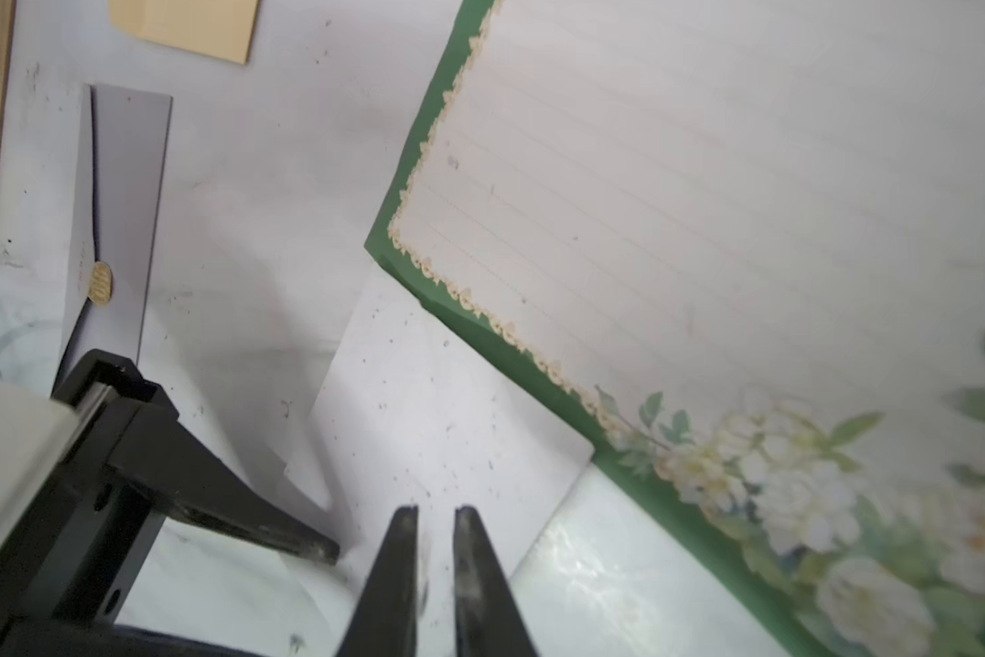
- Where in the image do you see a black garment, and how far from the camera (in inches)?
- black garment not found
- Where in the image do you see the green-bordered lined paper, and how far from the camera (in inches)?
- (709,137), 4 inches
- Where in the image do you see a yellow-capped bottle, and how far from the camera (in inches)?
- yellow-capped bottle not found
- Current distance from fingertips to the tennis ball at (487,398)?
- not visible
